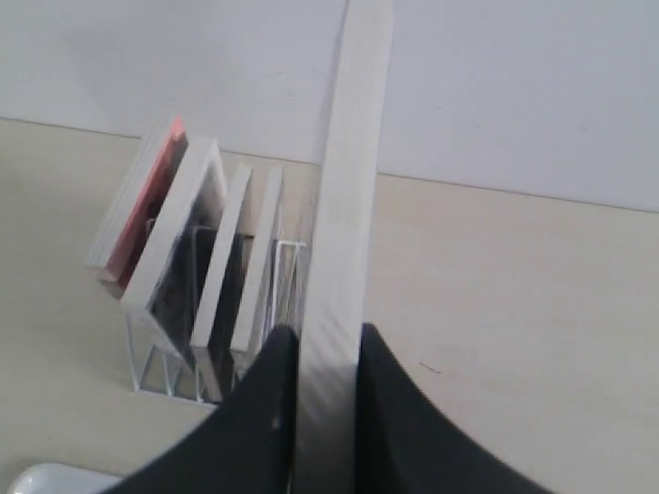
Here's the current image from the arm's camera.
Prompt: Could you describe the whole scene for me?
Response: A dark gripper holds a long, pale, flat object upright in front of the camera. Behind it, several thin book-like items stand in a wire rack on a beige surface, with a pale wall behind. The edge of a whitish object shows at the bottom left.

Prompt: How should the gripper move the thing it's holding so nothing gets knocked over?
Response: Keep it upright with a steady grip and move it slowly, clear of its neighbours.

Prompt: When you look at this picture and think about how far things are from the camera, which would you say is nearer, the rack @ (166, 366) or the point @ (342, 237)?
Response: The point @ (342, 237)

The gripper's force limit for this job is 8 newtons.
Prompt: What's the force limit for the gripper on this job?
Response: 8 newtons

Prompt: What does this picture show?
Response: A gripper is holding a long, pale, flat object next to a wire rack with several thin, book-like items standing in it.

